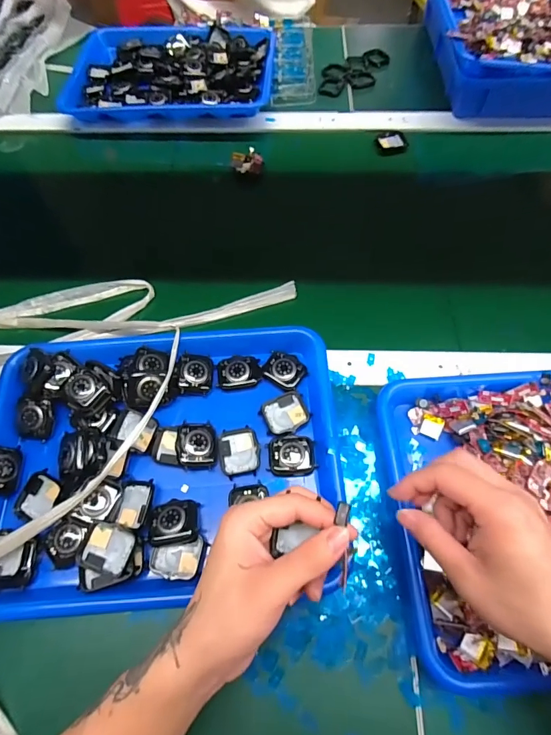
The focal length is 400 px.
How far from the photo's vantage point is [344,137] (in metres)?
0.615

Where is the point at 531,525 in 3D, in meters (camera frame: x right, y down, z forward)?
(0.150, 0.093, 0.233)

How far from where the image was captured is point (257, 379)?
0.417 meters

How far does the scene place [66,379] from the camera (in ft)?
1.298

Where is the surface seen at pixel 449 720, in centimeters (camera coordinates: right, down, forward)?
(13.2, 26.9, 30.3)

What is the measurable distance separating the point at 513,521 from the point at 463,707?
0.185 metres

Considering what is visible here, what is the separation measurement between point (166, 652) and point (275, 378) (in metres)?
0.247

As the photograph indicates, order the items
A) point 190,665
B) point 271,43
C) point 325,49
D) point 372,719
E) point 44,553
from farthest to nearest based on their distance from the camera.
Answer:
point 325,49
point 271,43
point 44,553
point 372,719
point 190,665

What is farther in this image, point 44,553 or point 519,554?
point 44,553

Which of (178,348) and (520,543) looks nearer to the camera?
(520,543)

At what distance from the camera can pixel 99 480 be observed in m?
0.347

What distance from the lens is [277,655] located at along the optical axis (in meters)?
0.320

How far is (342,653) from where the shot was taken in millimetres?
320

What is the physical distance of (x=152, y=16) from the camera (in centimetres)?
150.3

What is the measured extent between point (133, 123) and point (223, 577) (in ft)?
2.150

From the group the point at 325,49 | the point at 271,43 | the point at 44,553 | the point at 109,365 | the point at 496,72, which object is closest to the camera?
the point at 44,553

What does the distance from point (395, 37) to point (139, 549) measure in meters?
0.915

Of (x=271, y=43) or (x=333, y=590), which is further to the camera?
(x=271, y=43)

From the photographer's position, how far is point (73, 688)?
0.349m

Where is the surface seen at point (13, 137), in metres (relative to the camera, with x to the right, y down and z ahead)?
(-0.445, -0.391, 0.675)

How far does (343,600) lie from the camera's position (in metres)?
0.331

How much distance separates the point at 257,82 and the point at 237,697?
78.1 cm
